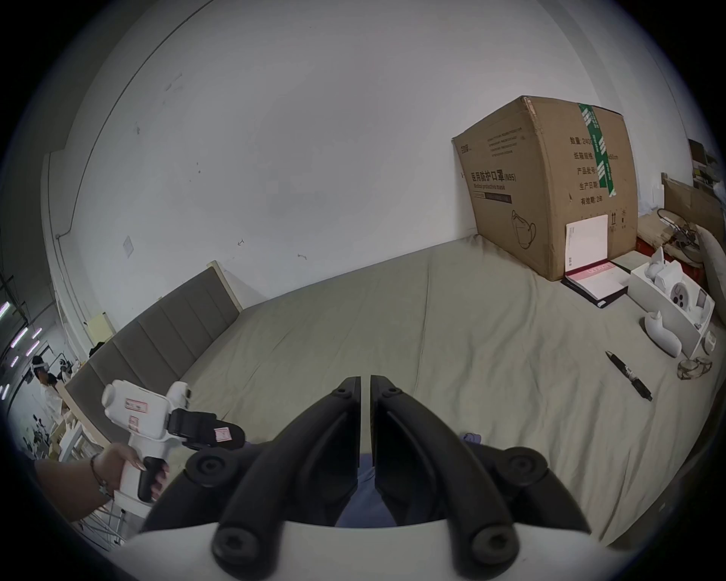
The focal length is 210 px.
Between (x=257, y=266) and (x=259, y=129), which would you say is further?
(x=257, y=266)

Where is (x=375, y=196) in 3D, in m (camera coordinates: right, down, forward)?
(0.060, -0.449, 0.964)

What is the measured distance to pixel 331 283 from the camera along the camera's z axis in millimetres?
1065

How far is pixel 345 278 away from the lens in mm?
1047

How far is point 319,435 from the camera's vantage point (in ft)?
0.202

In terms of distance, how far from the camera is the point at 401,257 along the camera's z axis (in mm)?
1033

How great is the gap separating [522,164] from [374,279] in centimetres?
69.2

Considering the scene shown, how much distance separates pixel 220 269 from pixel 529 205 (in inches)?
62.51

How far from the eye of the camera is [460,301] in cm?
54.3

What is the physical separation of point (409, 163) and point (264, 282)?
3.403 feet

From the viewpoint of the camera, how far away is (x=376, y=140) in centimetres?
84.1

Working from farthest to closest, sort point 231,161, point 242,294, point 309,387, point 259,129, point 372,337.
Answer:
point 242,294 → point 231,161 → point 259,129 → point 372,337 → point 309,387

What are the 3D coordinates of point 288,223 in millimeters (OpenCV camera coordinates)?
(-389, -354, 1049)

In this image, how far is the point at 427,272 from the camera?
0.778 meters

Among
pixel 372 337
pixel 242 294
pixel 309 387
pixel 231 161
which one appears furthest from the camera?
pixel 242 294

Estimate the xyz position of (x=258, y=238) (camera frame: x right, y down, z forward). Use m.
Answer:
(-0.585, -0.296, 1.095)

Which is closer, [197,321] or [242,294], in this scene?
[197,321]

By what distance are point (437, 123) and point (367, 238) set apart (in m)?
0.681

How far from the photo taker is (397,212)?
3.245 ft

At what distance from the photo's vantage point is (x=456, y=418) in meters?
0.276

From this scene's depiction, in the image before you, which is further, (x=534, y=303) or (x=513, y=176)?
(x=513, y=176)

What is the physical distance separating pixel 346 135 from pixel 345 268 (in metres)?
0.679

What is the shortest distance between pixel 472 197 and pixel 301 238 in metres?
0.888
